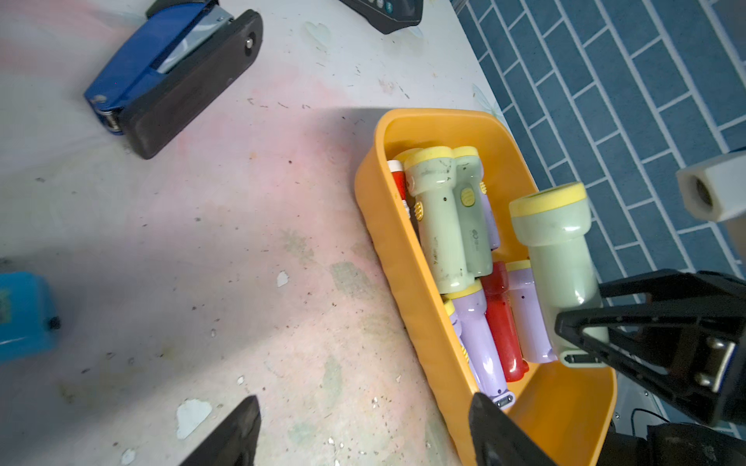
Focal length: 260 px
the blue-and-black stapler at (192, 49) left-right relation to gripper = left
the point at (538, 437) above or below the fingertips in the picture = below
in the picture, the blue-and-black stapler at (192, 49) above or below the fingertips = above
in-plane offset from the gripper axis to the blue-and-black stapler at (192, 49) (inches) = left: 5 / up: 5
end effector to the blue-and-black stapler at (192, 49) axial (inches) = 7
